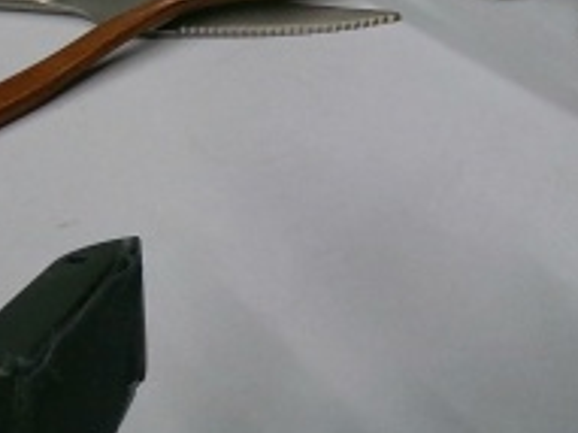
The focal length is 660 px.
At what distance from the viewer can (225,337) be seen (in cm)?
14.4

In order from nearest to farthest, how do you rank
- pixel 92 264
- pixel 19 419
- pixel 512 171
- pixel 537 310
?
1. pixel 19 419
2. pixel 92 264
3. pixel 537 310
4. pixel 512 171

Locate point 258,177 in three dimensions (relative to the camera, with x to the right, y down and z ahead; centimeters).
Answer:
(-0.8, -1.0, 17.3)

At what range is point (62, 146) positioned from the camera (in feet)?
0.62

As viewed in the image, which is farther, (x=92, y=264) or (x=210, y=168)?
(x=210, y=168)

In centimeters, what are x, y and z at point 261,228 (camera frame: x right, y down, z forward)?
(-0.6, 0.3, 16.2)

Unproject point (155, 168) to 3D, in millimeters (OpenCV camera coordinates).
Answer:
(-36, -13, 179)

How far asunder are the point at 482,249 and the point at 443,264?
10mm

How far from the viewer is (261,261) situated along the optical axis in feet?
0.51

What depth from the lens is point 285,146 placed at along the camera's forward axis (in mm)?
179

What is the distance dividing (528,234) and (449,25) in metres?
0.09

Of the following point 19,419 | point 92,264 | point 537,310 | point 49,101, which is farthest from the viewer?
point 49,101

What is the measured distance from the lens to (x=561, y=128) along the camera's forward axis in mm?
174

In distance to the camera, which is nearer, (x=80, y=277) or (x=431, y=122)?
(x=80, y=277)

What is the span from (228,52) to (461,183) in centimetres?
8.7

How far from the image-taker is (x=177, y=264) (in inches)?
6.21

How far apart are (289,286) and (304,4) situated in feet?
0.36

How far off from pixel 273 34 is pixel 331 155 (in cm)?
5.8

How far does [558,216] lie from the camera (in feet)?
0.51

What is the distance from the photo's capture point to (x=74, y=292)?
7.7 centimetres

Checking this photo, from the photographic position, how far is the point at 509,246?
0.15 metres

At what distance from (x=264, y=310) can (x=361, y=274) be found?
2.4 cm

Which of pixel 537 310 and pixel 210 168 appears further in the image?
pixel 210 168
